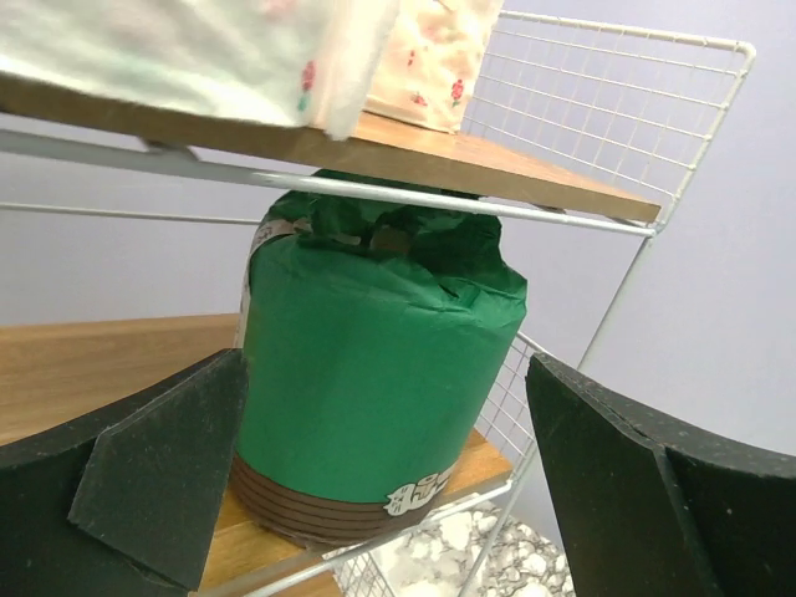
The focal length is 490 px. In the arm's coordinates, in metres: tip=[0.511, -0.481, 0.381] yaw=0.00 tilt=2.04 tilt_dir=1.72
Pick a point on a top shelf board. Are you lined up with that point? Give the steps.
Top shelf board: at (393, 149)
Where the gripper would land if lowered straight down: (380, 365)
Gap right in the picture ~ -0.013 m, after correcting for the viewing angle (in raw pixels, the point is right of the landing spot)
Gap up in the picture ~ -0.010 m, after correcting for the viewing angle (in raw pixels, the point is above the landing spot)
Picture right, in the arm's axes = (cos(yaw), sin(yaw)) = (cos(0.00), sin(0.00)) = (1.000, 0.000)
Picture up, in the arm's axes = (-sin(yaw), cos(yaw)) = (0.000, 1.000)
Move = gap right * picture right + gap up * picture up = -0.013 * (1.000, 0.000) + (-0.010) * (0.000, 1.000) = (-0.013, -0.010) m
New position = tip + move = (0.511, -0.481) + (-0.013, -0.010) = (0.498, -0.491) m
Length of the move = sqrt((-0.013)**2 + (-0.010)**2) = 0.016 m
Lined up (within 0.02 m)? 0.016 < 0.02, so yes
